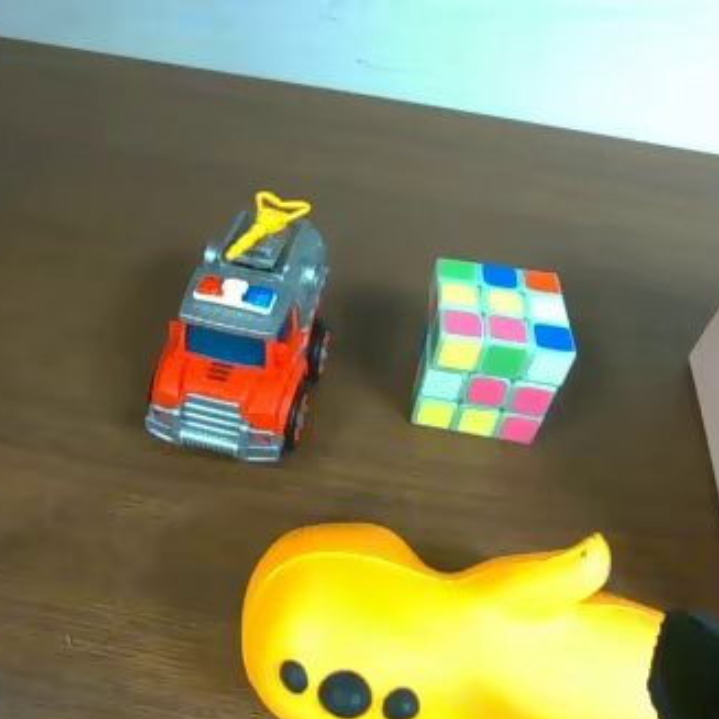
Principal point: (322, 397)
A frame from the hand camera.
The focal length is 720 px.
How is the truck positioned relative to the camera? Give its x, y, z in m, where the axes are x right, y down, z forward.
(-0.030, -0.014, 0.275)
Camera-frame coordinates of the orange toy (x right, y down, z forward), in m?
(0.040, 0.071, 0.187)
